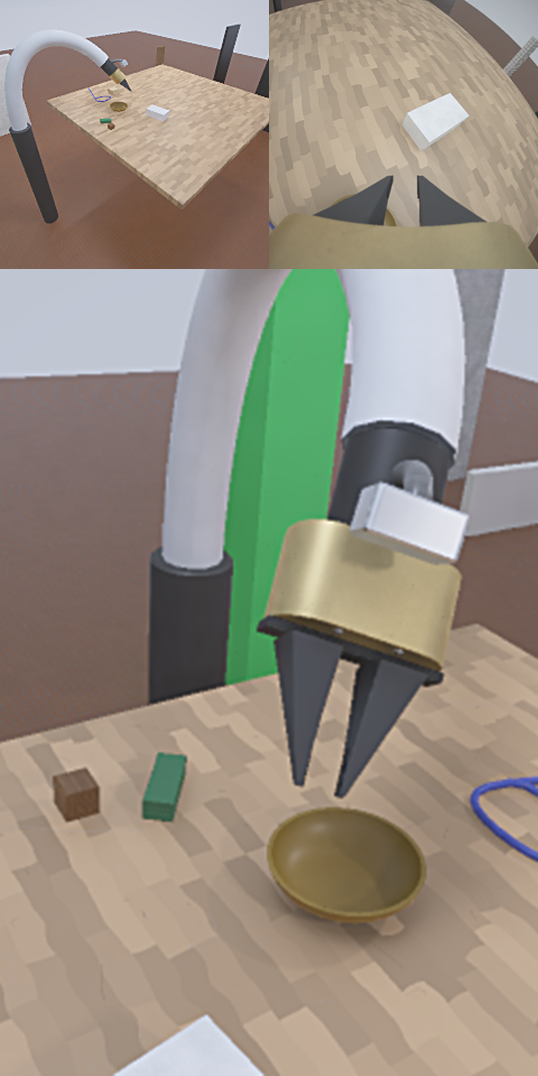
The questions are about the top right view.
<question>How far ahead of your fingertips is the block near (434, 120), counting only the way the gripper faces? (in cm)</question>
<answer>14.3 centimeters</answer>
<question>Check whether the end effector's approach axis comes within 1.8 centimeters of the block near (434, 120). (yes/no)</question>
<answer>no</answer>
